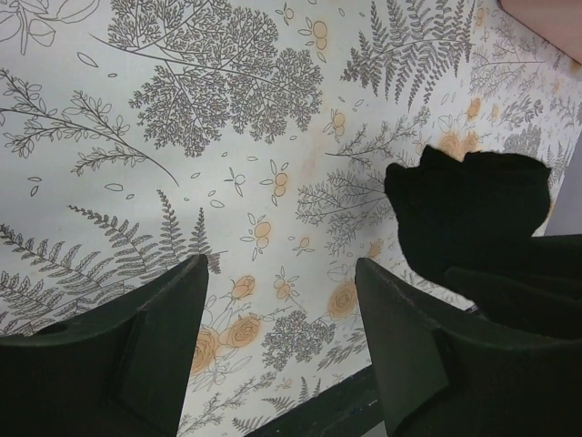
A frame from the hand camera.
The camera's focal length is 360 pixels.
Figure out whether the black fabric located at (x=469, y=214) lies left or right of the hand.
Right.
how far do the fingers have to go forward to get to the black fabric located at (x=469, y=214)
~6.3 cm.
